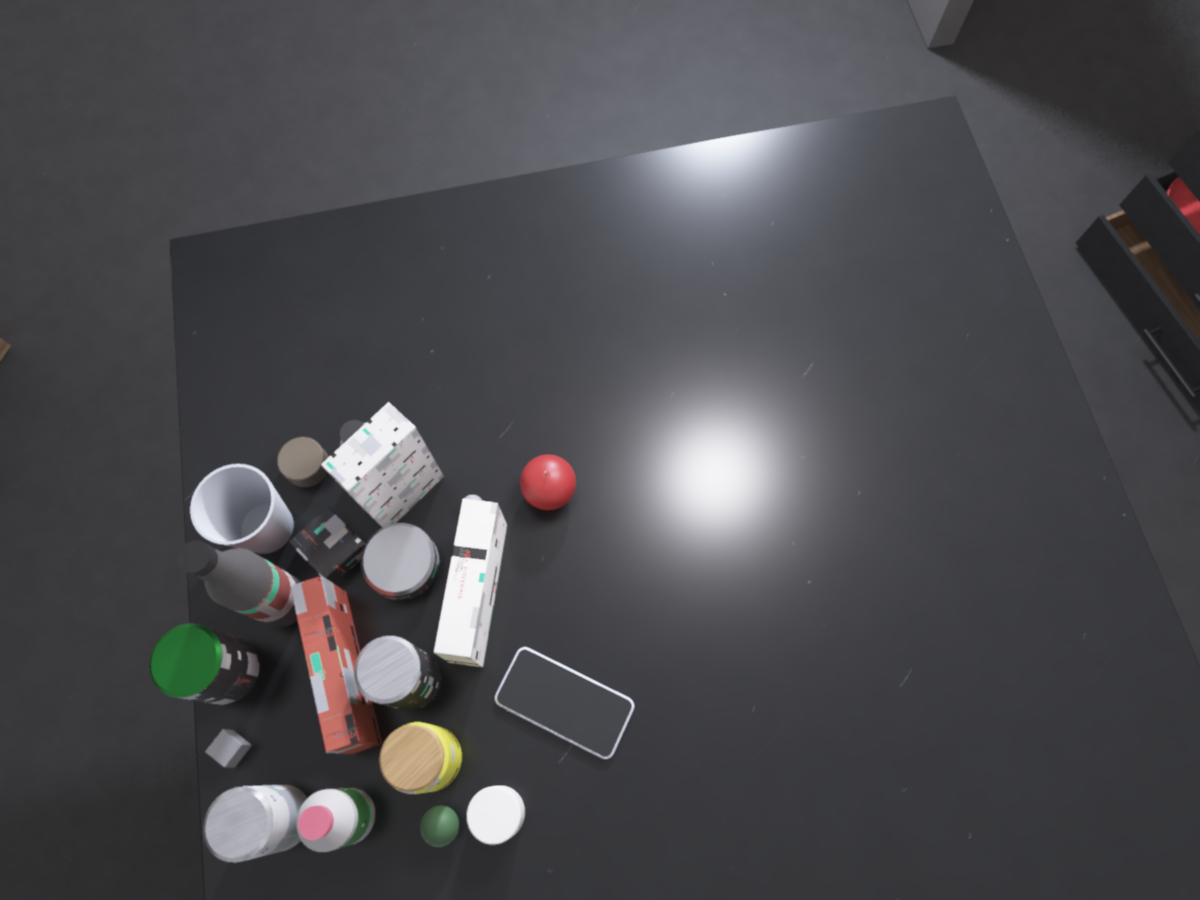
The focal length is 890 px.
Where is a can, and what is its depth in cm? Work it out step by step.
Pixel: (400, 561)
Opposite edges: (373, 534), (426, 588)
Size in the image = √((426 - 373)² + (588 - 534)²) = 76 px
True size ≈ 8.9 cm
Depth = focal length × true size / size in the image = 890 × 8.9 / 76 = 104.2 cm
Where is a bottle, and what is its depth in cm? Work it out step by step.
Pixel: (335, 819)
Opposite edges: (328, 789), (342, 846)
Size in the image = √((342 - 328)² + (846 - 789)²) = 59 px
True size ≈ 5.5 cm
Depth = focal length × true size / size in the image = 890 × 5.5 / 59 = 83.0 cm
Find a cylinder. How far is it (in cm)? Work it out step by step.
Pixel: (302, 461)
Opposite edges: (285, 444), (321, 480)
Size in the image = √((321 - 285)² + (480 - 444)²) = 51 px
True size ≈ 6.2 cm
Depth = focal length × true size / size in the image = 890 × 6.2 / 51 = 108.2 cm
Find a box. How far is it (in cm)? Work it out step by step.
Pixel: (385, 466)
Opposite edges: (353, 498), (419, 434)
Size in the image = √((419 - 353)² + (498 - 434)²) = 92 px
True size ≈ 9.5 cm
Depth = focal length × true size / size in the image = 890 × 9.5 / 92 = 91.9 cm
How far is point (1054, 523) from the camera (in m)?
1.051
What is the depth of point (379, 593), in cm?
102.1
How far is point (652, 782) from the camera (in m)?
0.960
